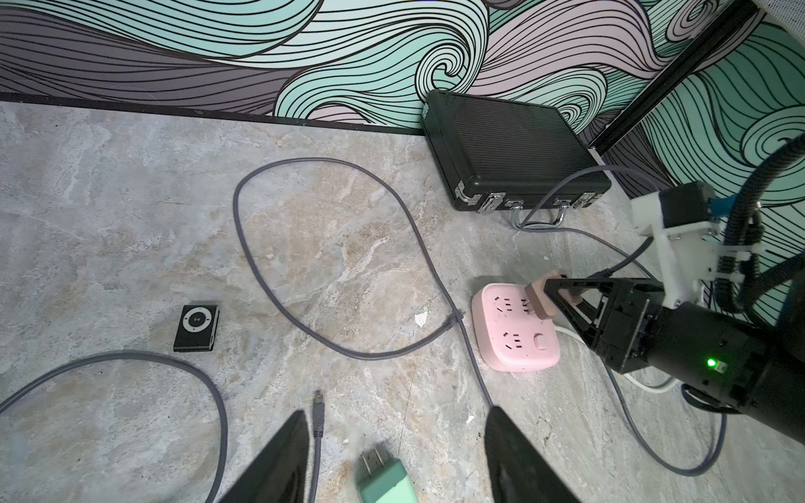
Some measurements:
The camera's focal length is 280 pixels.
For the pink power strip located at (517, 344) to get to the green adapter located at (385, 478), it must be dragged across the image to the left.
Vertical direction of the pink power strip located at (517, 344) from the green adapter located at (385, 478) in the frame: up
